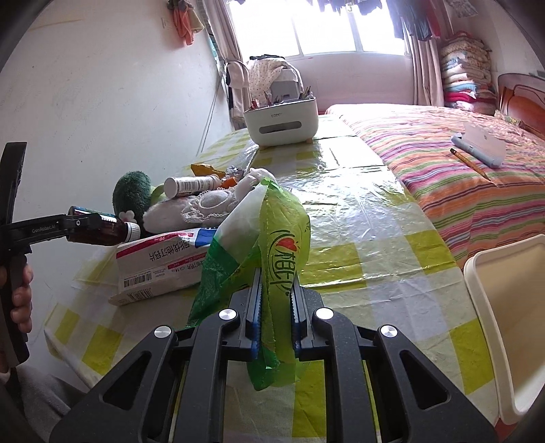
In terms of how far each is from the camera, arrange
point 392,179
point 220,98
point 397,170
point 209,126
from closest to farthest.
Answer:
1. point 392,179
2. point 397,170
3. point 209,126
4. point 220,98

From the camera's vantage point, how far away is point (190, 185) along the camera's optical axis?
0.924 feet

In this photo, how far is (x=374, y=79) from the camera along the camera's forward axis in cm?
198.3

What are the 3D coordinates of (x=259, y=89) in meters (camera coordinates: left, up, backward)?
(0.138, 1.323, -1.762)

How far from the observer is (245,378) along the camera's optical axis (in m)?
0.111

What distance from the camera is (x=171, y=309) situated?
6.81 inches

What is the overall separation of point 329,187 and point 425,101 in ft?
9.276

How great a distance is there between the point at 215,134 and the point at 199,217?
126.9 cm

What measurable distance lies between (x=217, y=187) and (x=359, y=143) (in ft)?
1.193

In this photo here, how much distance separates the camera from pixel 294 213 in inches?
4.60

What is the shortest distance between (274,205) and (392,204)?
0.635 feet

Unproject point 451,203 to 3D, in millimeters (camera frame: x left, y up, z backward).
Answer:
(-271, 30, -233)

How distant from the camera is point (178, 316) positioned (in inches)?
6.48

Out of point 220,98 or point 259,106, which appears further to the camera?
point 220,98

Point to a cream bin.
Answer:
[511,307]

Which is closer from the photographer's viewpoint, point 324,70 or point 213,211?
point 213,211

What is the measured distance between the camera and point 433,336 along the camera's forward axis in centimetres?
9.8

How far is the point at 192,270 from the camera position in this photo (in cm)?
18.7

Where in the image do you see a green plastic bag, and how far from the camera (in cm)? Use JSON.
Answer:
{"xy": [269, 239], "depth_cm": 10.7}
